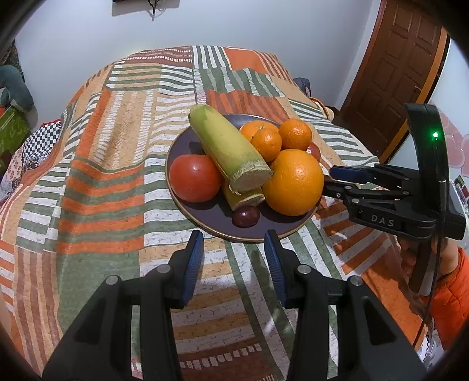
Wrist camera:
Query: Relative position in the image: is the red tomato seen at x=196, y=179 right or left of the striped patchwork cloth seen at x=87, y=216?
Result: Right
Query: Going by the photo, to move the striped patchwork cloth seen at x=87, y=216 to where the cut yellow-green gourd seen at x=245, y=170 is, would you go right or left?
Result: Right
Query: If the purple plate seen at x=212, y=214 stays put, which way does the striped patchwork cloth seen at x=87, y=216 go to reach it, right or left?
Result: Right
